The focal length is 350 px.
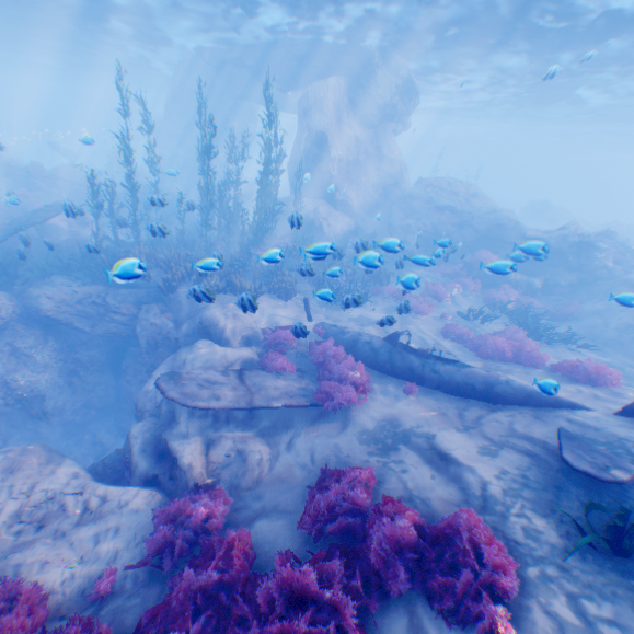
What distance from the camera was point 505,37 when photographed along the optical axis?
763 inches

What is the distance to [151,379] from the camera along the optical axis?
1002 centimetres

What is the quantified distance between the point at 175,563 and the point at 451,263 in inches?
733

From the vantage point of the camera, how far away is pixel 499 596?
396cm

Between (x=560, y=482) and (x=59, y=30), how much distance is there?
4100 cm

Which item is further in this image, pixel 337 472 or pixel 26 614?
pixel 337 472

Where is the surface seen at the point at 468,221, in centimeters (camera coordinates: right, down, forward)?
(902, -567, 2135)

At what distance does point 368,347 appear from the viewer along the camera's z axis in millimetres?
11007

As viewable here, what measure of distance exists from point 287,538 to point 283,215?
2065cm

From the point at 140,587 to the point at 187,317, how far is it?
362 inches

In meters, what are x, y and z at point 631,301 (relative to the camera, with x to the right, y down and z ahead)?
(6.43, -0.30, 7.36)

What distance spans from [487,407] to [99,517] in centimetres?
828

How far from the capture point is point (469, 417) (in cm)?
776

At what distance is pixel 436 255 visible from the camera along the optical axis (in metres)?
10.6

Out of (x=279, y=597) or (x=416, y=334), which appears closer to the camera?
(x=279, y=597)

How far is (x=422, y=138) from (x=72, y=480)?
278ft

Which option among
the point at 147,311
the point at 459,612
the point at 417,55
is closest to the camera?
the point at 459,612

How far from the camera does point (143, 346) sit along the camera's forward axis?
490 inches

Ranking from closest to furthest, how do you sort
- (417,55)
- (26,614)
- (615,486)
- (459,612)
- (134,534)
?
(459,612) → (26,614) → (615,486) → (134,534) → (417,55)

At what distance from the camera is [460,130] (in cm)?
5717

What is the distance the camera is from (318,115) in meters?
22.2

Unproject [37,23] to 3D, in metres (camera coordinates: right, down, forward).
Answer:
(-21.11, -22.13, 26.36)

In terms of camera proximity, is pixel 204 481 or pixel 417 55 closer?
pixel 204 481
